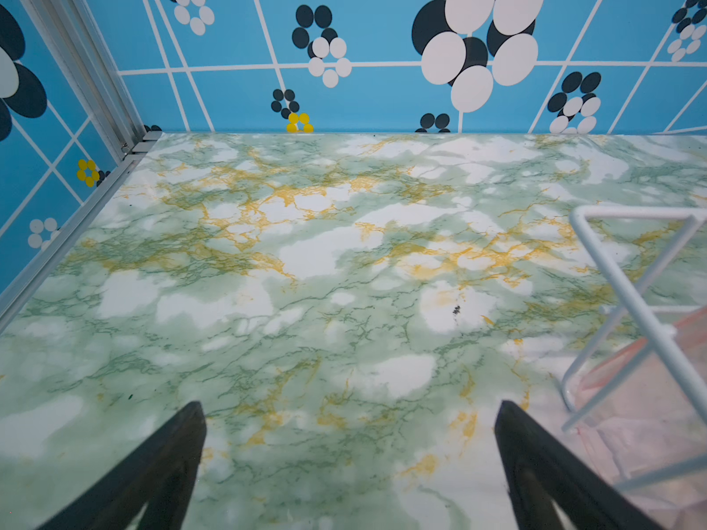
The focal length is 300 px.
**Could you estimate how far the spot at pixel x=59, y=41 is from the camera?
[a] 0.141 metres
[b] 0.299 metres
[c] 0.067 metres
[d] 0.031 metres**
b

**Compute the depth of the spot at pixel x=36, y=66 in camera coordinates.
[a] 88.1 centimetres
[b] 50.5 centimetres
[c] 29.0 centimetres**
c

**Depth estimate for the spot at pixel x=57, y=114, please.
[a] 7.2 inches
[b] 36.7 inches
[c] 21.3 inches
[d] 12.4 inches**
d

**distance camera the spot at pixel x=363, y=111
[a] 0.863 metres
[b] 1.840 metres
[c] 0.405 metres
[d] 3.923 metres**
c

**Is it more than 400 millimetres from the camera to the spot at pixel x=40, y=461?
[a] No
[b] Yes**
a

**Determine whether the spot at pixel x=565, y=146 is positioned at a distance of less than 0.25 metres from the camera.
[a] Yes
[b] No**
b

